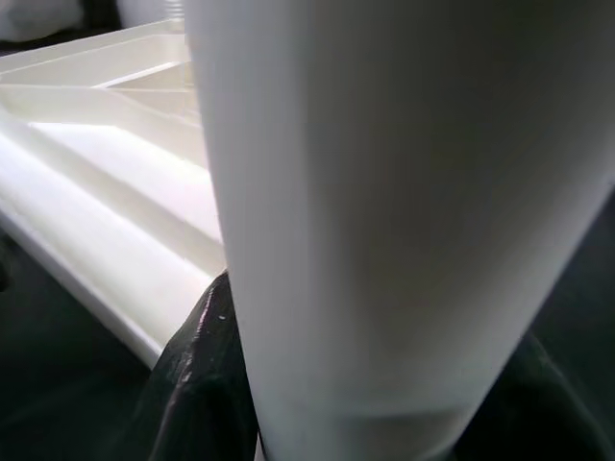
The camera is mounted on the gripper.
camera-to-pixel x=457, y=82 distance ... 4 cm.
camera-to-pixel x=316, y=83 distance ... 5 cm.
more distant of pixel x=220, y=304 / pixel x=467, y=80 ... Pixel x=220, y=304.
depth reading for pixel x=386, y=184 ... 5 cm.
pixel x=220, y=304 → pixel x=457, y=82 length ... 5 cm.
